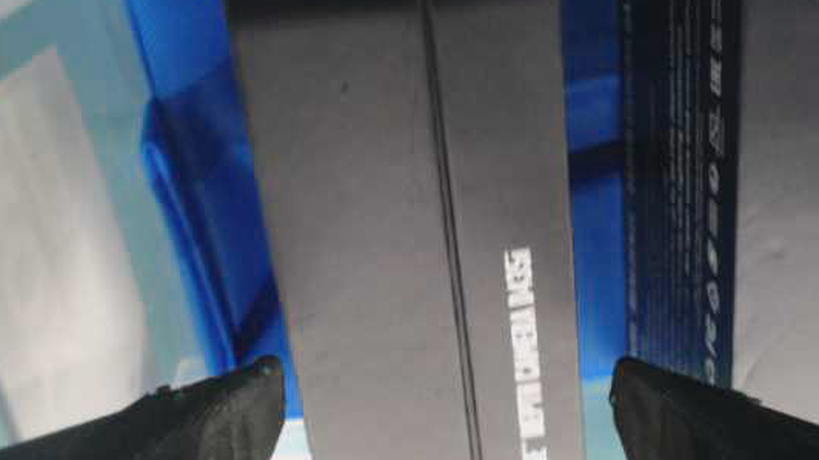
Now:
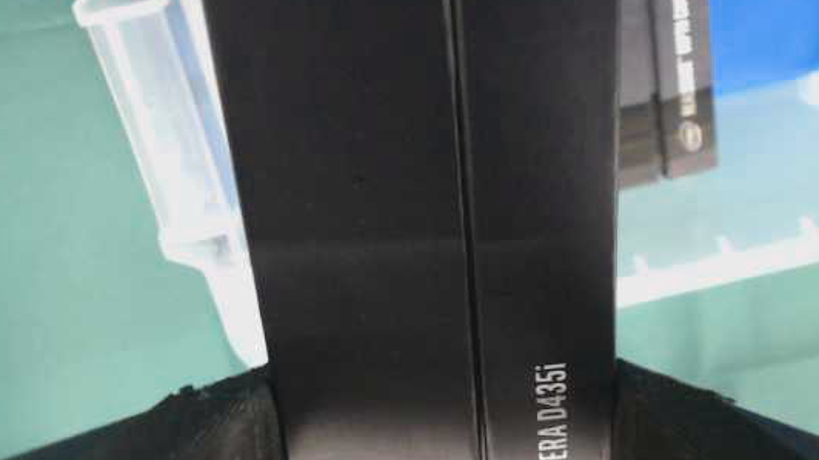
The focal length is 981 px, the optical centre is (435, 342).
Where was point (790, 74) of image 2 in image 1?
out of view
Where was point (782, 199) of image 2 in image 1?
out of view
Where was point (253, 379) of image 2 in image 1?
on the gripper
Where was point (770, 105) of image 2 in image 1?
out of view
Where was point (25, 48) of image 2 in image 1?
out of view
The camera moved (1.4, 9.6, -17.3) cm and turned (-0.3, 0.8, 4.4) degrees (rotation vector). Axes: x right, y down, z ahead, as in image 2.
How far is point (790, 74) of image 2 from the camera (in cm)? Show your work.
In image 1: out of view, so can't triangulate
Depth ≈ 46.4 cm
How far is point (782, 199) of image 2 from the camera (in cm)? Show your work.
In image 1: out of view, so can't triangulate
Depth ≈ 37.7 cm
